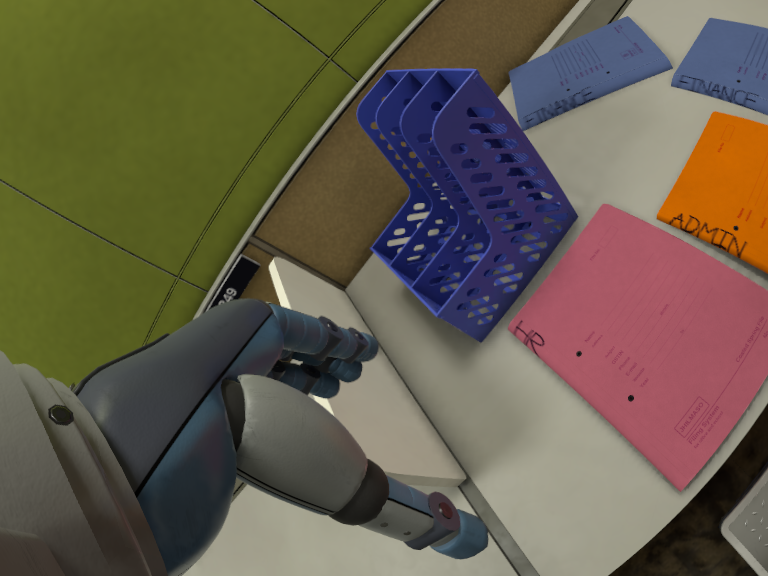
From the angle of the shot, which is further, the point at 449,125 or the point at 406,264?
the point at 406,264

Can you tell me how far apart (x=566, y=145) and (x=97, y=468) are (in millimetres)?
671

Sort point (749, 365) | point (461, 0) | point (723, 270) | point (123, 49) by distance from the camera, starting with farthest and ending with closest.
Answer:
point (461, 0), point (123, 49), point (723, 270), point (749, 365)

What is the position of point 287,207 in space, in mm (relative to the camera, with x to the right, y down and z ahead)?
(-187, -156, 715)

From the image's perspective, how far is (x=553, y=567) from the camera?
12.34 inches

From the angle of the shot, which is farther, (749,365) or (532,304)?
(532,304)

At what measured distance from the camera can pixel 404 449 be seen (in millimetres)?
412

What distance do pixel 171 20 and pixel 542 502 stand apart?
2.939 ft

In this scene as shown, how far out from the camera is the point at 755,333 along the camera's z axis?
25.8cm

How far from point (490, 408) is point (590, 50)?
2.271 ft

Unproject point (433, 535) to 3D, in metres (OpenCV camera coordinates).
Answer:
(0.014, 0.071, 0.093)

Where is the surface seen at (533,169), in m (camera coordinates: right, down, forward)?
(0.196, -0.156, 0.461)

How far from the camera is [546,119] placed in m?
0.604

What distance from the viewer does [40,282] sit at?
571 mm

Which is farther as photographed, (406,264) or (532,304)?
(406,264)

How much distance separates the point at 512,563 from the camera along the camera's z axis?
1.147ft

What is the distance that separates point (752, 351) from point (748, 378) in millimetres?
29

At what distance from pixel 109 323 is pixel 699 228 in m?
1.042

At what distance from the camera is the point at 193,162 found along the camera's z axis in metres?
0.620

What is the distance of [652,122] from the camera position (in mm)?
444

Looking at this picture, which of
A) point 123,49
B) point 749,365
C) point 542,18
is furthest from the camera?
point 542,18

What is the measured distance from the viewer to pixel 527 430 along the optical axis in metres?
0.420

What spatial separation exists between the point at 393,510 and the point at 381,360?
53.5 centimetres
